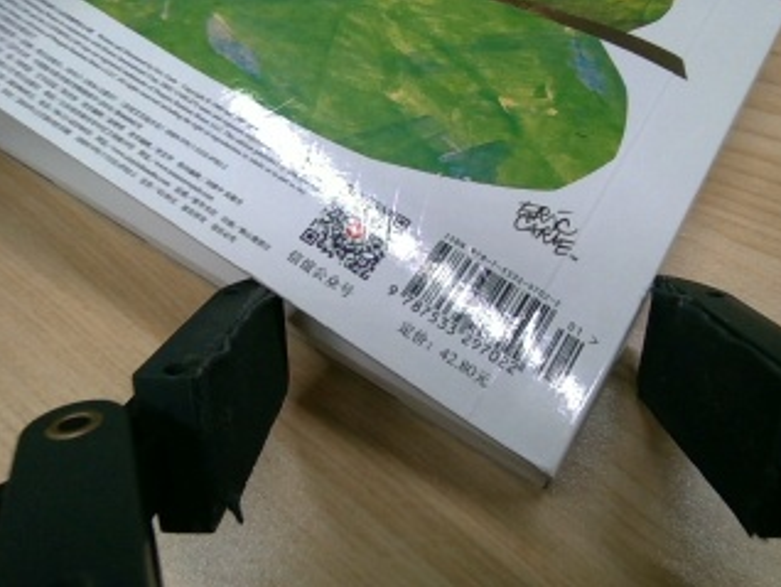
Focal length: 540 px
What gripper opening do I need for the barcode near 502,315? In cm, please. 1.2 centimetres.
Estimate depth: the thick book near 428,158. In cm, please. 10.4 centimetres.
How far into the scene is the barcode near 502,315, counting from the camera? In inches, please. 3.5 inches.
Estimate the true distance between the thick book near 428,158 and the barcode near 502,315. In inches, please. 1.4 inches.
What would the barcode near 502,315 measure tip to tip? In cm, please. 2.9 centimetres.
